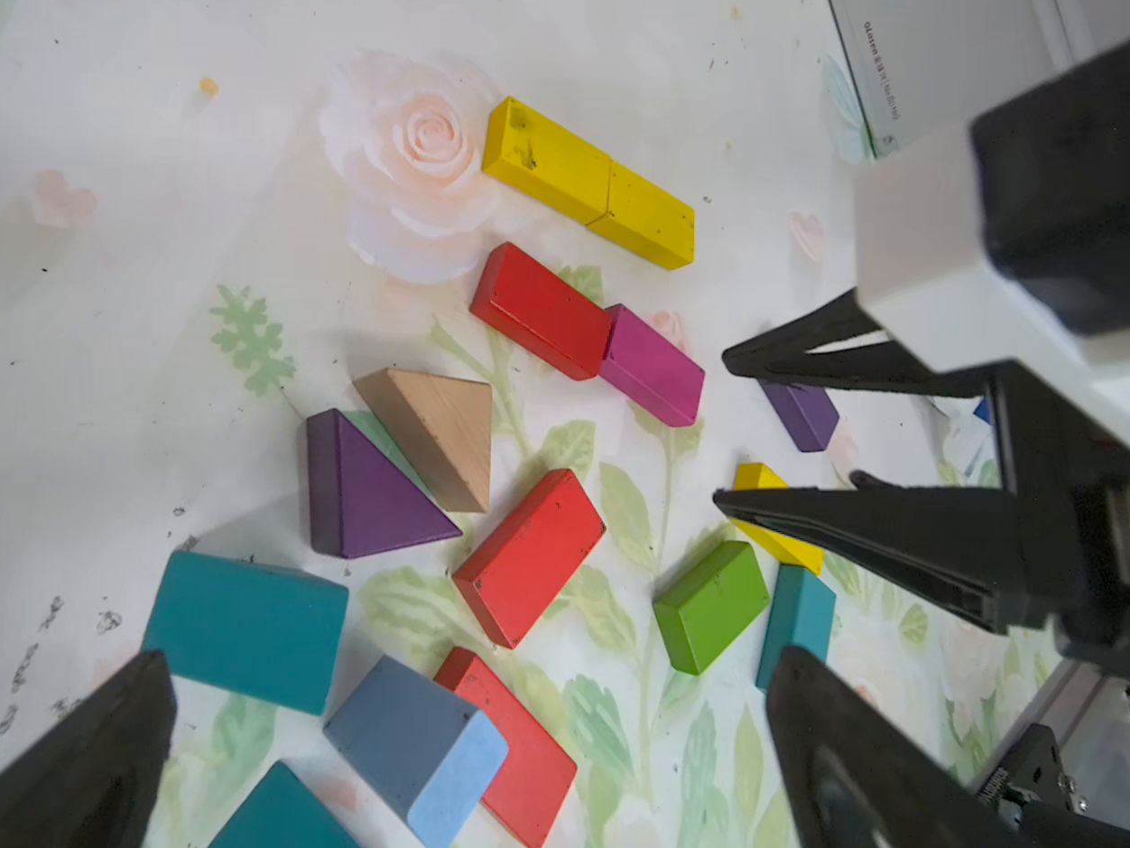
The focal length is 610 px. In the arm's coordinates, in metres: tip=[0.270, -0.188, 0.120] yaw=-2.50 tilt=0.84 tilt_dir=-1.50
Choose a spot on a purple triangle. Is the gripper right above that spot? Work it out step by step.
Purple triangle: at (358, 498)
Going straight down, the gripper lands at: (326, 604)
Offset right in the image ≈ 0.011 m
Offset up in the image ≈ 0.025 m
Image right, in the arm's axes = (cos(yaw), sin(yaw)) = (cos(-2.50), sin(-2.50)) = (-0.801, -0.598)
Image up, in the arm's axes = (-sin(yaw), cos(yaw)) = (0.598, -0.801)
Move = offset right * image right + offset up * image up = 0.011 * (-0.801, -0.598) + 0.025 * (0.598, -0.801) = (0.006, -0.027) m
Goal = tip + move = (0.270, -0.188) + (0.006, -0.027) = (0.276, -0.215) m
Length of the move = sqrt(0.006^2 + (-0.027)^2) = 0.028 m
Lined up (within 0.02 m)? 0.028 >= 0.02, so no
